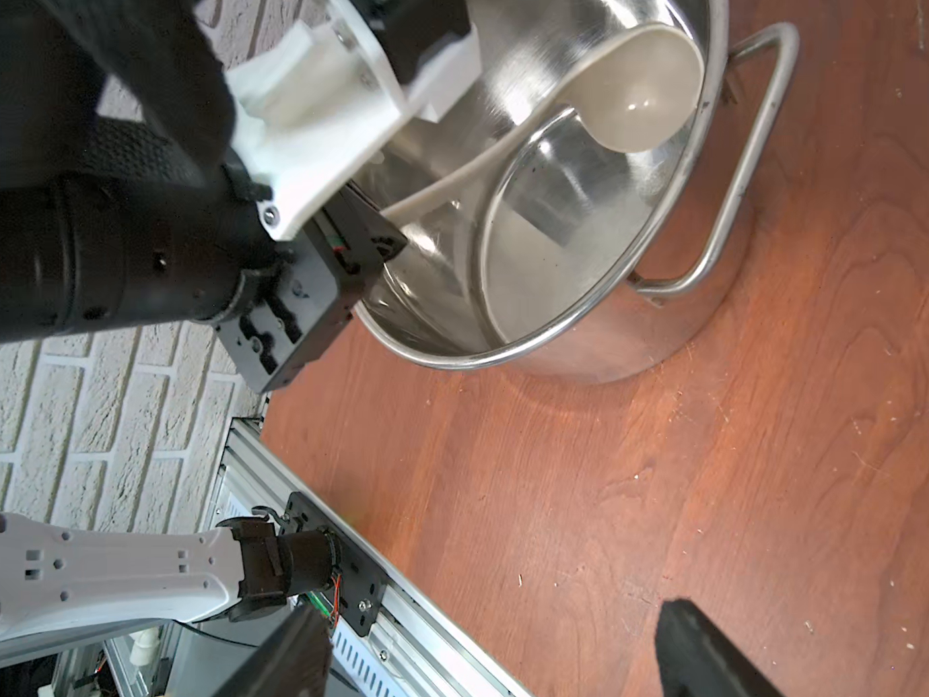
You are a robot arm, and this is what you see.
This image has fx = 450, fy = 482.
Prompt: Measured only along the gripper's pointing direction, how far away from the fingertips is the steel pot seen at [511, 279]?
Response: Looks like 36.1 cm.

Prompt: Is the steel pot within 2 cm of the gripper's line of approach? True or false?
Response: False

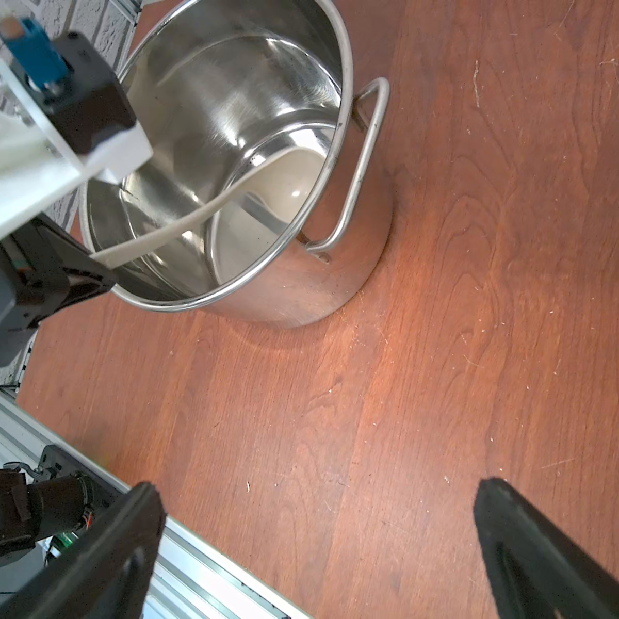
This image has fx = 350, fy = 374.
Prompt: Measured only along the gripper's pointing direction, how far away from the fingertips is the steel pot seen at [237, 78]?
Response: Looks like 37.3 cm.

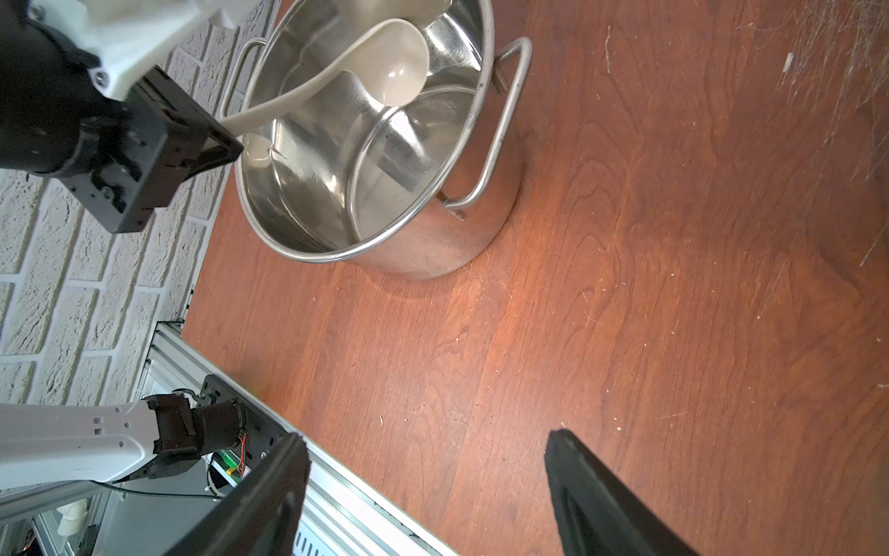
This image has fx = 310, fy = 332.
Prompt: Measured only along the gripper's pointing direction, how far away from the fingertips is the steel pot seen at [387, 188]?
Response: Looks like 36.4 cm.

